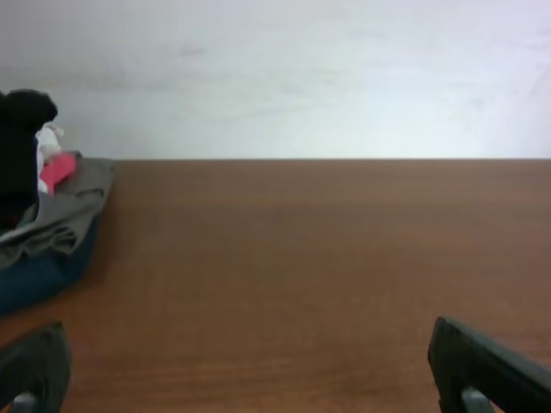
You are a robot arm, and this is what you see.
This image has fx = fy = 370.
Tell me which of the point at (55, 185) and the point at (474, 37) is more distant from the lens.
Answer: the point at (474, 37)
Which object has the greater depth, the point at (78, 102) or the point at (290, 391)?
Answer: the point at (78, 102)
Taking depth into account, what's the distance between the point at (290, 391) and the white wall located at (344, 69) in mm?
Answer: 467 millimetres
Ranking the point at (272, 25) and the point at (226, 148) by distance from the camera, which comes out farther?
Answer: the point at (226, 148)
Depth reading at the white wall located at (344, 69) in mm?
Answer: 571 millimetres
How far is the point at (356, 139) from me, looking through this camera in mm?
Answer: 627 millimetres
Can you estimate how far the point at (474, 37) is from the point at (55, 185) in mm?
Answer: 605 millimetres
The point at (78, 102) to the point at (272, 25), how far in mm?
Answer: 311 millimetres
